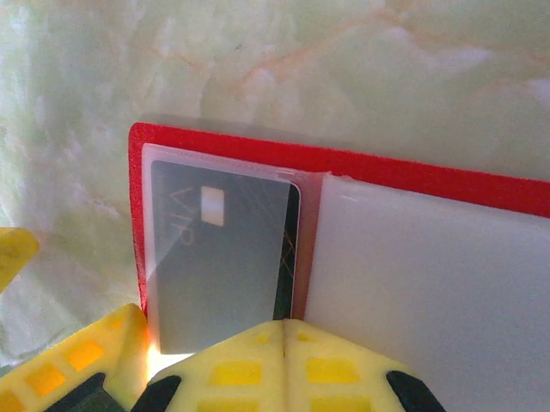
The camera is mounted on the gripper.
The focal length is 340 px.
Could you figure out which of the surface at x=347, y=153 and the surface at x=208, y=80 is farther away? The surface at x=208, y=80.
Which is the far one, the surface at x=213, y=102 or the surface at x=381, y=51? The surface at x=213, y=102.
How far away does the surface at x=348, y=201 sit from the point where this was shot? Answer in millimeters. Roughly is fine. 78 mm.
When you look at this photo, can you tell me which of the two, the surface at x=445, y=340 or the surface at x=230, y=99, is positioned farther away from the camera that took it? The surface at x=230, y=99.
What's the 3D distance the surface at x=381, y=51 to the surface at x=230, y=99? Answer in millimeters. Roughly is fine. 44 mm.
Estimate, in the real 3D scene, the distance from the surface at x=208, y=80 to the surface at x=445, y=340. Answer in millimeters. Roughly is fine. 94 mm.
Compute the norm of the vector from the surface at x=213, y=102 to the surface at x=348, y=201. Answer in millimeters. Roughly is fine. 52 mm.
